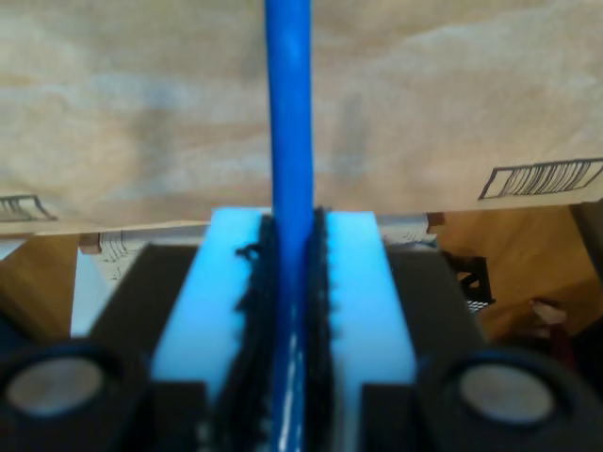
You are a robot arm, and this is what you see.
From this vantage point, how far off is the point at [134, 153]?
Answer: 12.9 inches.
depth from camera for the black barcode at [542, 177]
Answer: 14.9 inches.
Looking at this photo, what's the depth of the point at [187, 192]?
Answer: 14.1 inches.
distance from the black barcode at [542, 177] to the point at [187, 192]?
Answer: 9.0 inches.
